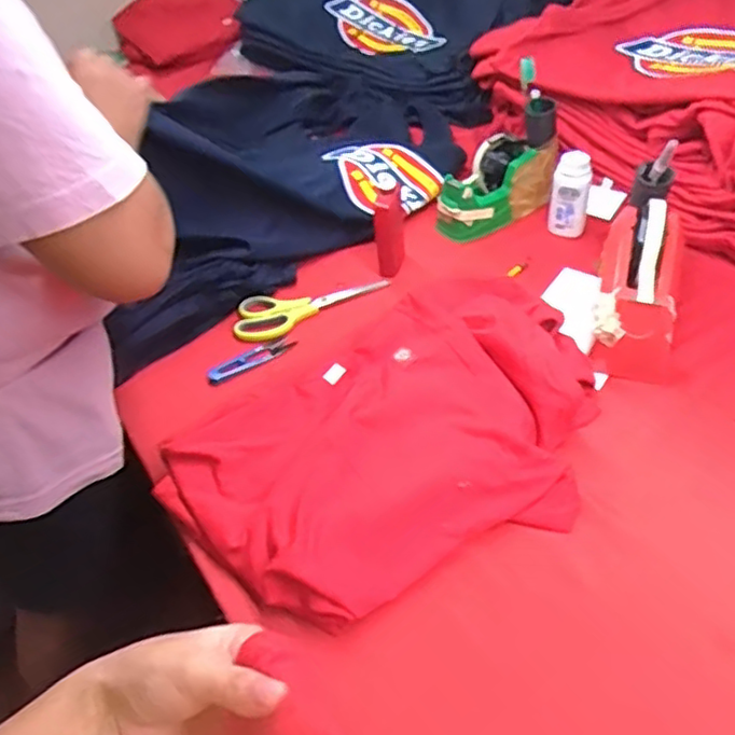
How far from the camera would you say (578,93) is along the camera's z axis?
0.914 m

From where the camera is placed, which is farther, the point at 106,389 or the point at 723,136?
the point at 723,136

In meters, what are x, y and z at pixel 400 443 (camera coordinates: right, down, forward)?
(0.028, 0.065, 0.599)

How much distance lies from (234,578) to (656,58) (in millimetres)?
836

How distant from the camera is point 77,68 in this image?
636 mm

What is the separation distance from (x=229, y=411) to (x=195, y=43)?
0.984 metres

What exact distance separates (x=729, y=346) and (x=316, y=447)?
0.447m

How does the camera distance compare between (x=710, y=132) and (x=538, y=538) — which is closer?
(x=538, y=538)

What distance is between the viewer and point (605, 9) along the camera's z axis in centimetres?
96.2

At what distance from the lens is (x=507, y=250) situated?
2.862 feet

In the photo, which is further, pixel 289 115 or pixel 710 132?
pixel 289 115

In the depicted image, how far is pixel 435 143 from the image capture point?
107.2 centimetres

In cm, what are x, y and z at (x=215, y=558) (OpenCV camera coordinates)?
(-12.2, 15.3, 56.1)

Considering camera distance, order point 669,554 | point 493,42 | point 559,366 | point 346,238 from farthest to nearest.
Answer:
1. point 493,42
2. point 346,238
3. point 559,366
4. point 669,554

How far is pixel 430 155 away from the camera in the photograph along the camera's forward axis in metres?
1.066

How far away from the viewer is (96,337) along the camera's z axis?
66.6 centimetres

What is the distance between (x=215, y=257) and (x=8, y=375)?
275 millimetres

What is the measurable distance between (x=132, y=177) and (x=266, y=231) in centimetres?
35.2

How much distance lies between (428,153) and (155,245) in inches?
24.78

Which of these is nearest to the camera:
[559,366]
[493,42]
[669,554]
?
[669,554]

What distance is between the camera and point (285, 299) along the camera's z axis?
2.708ft

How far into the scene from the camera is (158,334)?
77.5 cm

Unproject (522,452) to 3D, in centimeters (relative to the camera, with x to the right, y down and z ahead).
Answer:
(13.2, 7.2, 59.9)
